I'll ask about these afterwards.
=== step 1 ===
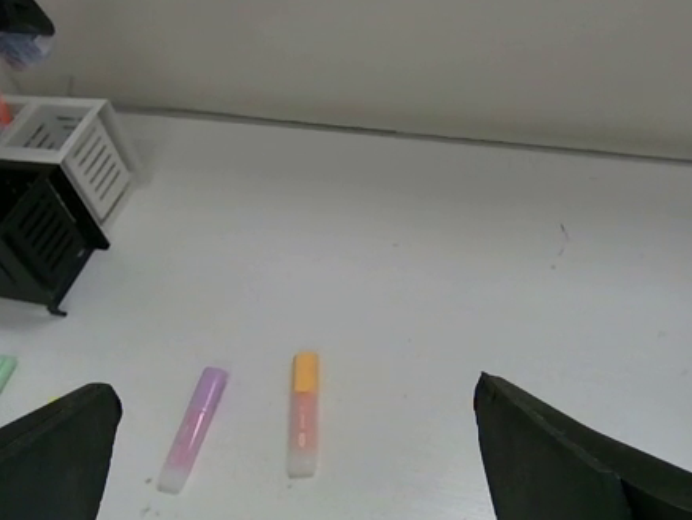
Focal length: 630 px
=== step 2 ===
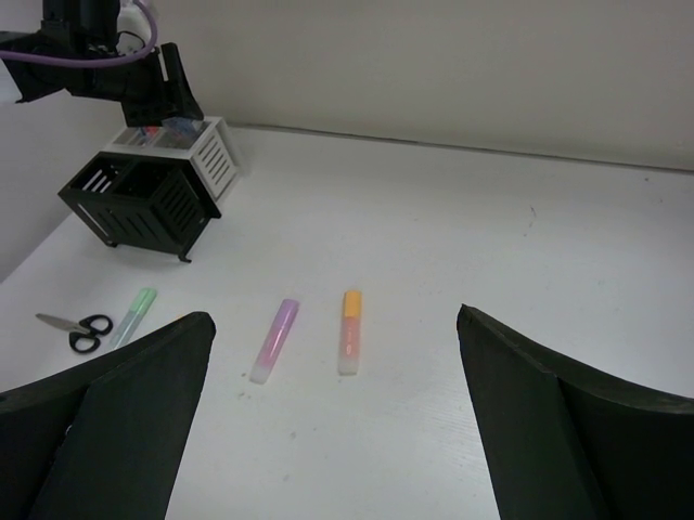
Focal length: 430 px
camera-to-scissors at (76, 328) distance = 65.0 centimetres.
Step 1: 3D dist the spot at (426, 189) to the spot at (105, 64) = 51.7 centimetres.
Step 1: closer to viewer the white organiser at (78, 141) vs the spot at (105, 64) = The white organiser at (78, 141).
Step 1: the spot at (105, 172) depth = 73.2 centimetres.
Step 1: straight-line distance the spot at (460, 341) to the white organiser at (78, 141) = 45.3 centimetres.
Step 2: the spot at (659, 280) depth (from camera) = 53.5 centimetres.
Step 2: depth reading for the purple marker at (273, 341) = 57.2 centimetres.
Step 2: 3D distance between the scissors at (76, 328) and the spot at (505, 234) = 66.2 centimetres.
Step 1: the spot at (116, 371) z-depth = 61.6 centimetres.
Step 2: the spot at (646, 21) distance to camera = 52.4 centimetres.
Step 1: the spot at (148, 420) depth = 57.4 centimetres.
